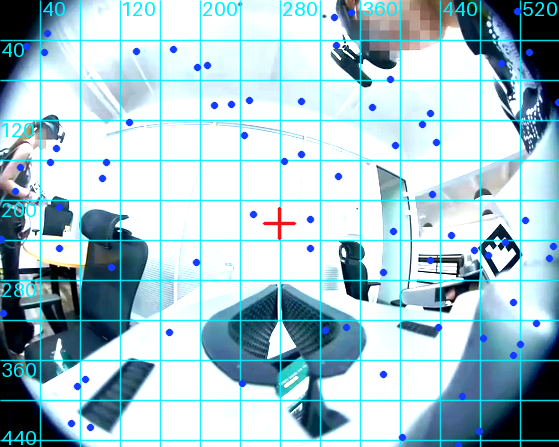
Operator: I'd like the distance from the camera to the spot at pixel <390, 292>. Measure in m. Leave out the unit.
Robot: 1.59
